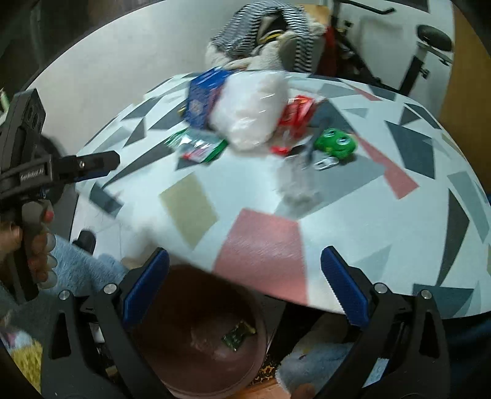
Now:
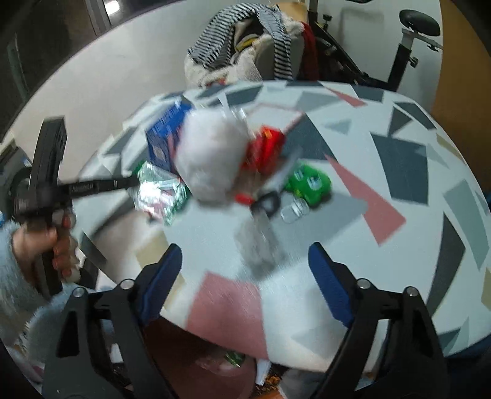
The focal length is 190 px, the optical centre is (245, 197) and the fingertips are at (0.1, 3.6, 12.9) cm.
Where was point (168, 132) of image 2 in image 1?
[212, 85]
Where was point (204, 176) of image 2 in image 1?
[247, 124]
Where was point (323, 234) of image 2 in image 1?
[350, 183]
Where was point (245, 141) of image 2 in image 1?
[284, 102]
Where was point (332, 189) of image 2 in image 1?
[357, 152]
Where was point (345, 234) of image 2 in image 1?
[369, 185]
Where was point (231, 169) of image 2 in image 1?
[271, 121]
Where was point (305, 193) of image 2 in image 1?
[335, 149]
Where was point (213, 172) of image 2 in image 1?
[256, 120]
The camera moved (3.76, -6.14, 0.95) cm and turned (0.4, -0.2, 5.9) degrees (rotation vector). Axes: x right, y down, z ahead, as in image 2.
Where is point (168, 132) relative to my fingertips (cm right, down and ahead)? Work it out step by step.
In image 1: (212, 85)
Lens distortion: too large to triangulate
Estimated depth ≈ 22.0 cm
Right of the camera ≈ -9.9 cm
Down from the camera ≈ -8.3 cm
From the fingertips = (right, down, depth) - fingertips = (-9.9, -8.3, 22.0) - (0.1, 3.6, 12.9) = (-10.0, -11.9, 9.1) cm
Would the fingertips close on that exact spot? no
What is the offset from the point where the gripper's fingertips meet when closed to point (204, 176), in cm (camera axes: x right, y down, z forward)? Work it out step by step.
In image 1: (247, 124)
Lens distortion: too large to triangulate
Estimated depth ≈ 19.9 cm
Right of the camera = (x - centre x) · depth / focal length = (204 - 245) · 19.9 / 190 = -4.3 cm
Down from the camera = (y - centre y) · depth / focal length = (176 - 197) · 19.9 / 190 = -2.2 cm
From the fingertips = (right, down, depth) - fingertips = (-4.3, -2.2, 19.9) - (0.1, 3.6, 12.9) = (-4.4, -5.8, 7.0) cm
Would the fingertips close on that exact spot? no
